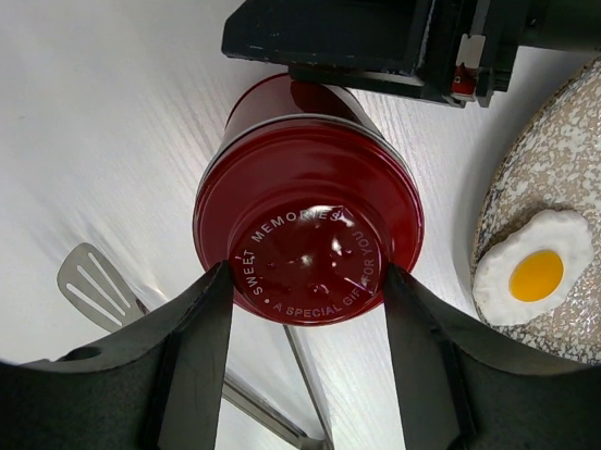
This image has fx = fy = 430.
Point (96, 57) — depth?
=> Around 8.6 inches
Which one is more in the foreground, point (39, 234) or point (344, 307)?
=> Point (344, 307)
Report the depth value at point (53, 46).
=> Around 8.4 inches
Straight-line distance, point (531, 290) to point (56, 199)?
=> Around 12.1 inches
